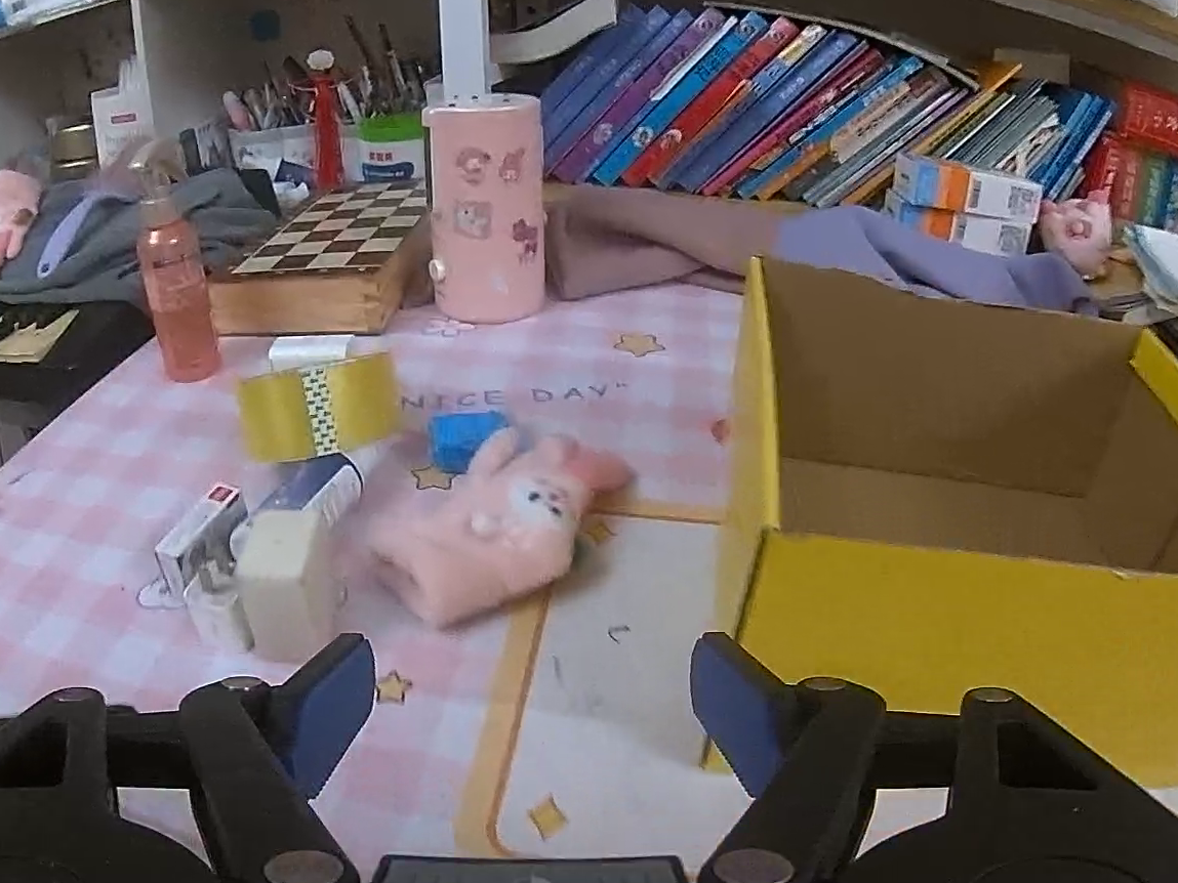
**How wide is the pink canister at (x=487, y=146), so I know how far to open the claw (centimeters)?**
8.1 cm

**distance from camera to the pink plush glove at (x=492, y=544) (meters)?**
0.335 m

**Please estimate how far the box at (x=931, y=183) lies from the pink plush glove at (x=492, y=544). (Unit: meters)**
0.560 m

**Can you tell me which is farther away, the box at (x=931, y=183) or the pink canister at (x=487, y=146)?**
the box

